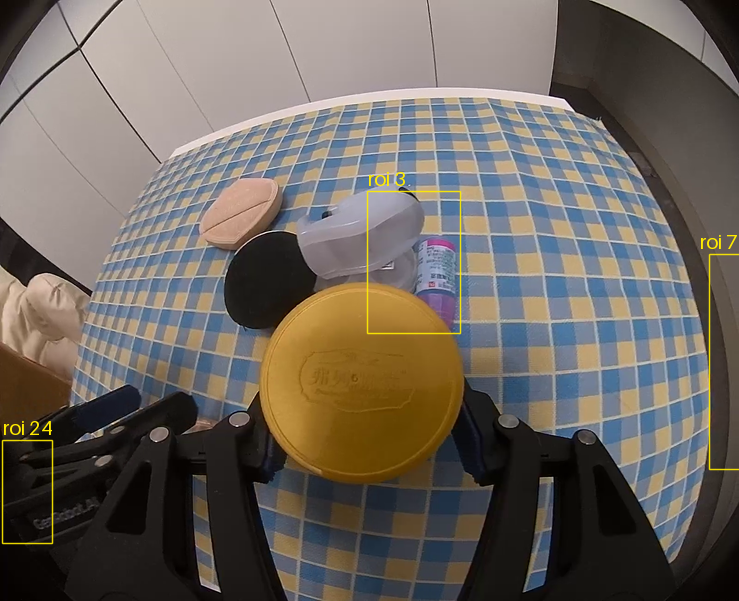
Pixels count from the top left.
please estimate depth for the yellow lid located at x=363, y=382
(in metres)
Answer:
Maybe 0.078 m.
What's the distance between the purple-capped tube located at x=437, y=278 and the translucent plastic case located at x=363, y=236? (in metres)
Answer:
Best guess: 0.047 m.
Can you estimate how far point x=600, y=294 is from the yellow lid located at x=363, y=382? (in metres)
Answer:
Roughly 0.139 m in a straight line.
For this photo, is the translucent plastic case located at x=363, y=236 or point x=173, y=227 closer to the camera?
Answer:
The translucent plastic case located at x=363, y=236 is nearer the lens.
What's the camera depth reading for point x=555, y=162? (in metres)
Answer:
I'd estimate 0.166 m.
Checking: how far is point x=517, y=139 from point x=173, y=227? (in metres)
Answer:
Around 0.309 m.
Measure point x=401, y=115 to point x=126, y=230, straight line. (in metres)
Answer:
~0.338 m
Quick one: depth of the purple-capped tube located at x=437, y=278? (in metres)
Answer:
It's roughly 0.135 m from the lens.
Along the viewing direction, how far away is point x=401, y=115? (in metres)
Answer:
0.218 m.
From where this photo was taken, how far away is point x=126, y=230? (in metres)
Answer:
It's roughly 0.250 m from the lens.
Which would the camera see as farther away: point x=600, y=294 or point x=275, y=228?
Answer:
Point x=275, y=228 is the more distant one.
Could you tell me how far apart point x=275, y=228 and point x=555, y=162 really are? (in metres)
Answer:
I'd say 0.213 m.
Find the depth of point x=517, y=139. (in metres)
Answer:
Roughly 0.182 m.
